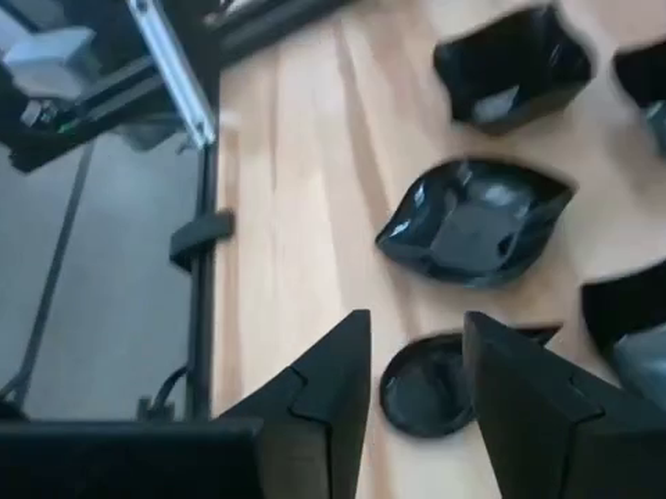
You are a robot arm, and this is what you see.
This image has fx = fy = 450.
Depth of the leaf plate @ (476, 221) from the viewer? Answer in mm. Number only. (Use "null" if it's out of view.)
253
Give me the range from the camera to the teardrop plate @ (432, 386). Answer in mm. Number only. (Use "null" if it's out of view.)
228
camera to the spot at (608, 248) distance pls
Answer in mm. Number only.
224
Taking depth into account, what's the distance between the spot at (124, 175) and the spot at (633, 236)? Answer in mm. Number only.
2329
